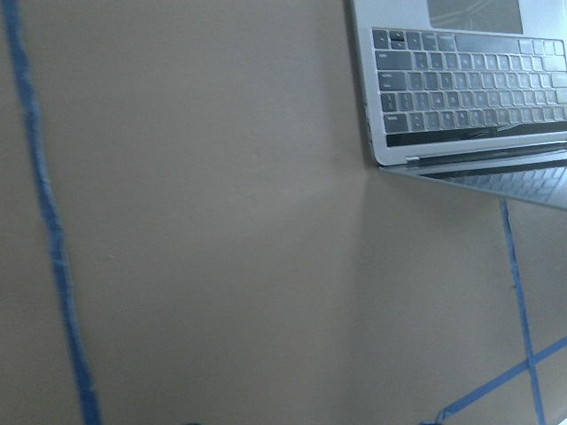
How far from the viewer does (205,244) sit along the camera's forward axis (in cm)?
29.6

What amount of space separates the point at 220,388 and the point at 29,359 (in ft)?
0.404

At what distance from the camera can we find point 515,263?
1.418 ft

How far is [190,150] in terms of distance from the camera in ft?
0.965

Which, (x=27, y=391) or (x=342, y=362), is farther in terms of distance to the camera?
(x=342, y=362)

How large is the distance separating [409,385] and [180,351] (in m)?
0.208

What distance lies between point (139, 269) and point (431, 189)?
0.267 metres

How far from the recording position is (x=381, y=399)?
352mm

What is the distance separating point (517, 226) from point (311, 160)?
25.4cm

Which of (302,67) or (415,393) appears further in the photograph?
(415,393)

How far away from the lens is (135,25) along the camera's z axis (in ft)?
0.928

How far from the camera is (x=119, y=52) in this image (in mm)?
277

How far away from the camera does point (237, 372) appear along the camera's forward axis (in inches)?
11.83

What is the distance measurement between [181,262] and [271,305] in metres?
0.076

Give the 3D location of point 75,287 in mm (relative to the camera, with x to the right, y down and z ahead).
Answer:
(-131, 46, 259)

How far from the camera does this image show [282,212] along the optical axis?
0.322m

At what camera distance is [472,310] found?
40.3cm

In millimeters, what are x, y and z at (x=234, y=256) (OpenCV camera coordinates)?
(-37, 31, 304)

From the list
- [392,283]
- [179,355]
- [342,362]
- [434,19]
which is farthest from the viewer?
[434,19]

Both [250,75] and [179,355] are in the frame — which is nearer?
[179,355]

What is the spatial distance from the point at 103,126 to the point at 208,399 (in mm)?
201

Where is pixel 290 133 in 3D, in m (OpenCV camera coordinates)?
(0.005, -0.065, 0.328)

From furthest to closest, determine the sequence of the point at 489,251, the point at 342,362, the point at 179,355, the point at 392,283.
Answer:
the point at 489,251 → the point at 392,283 → the point at 342,362 → the point at 179,355
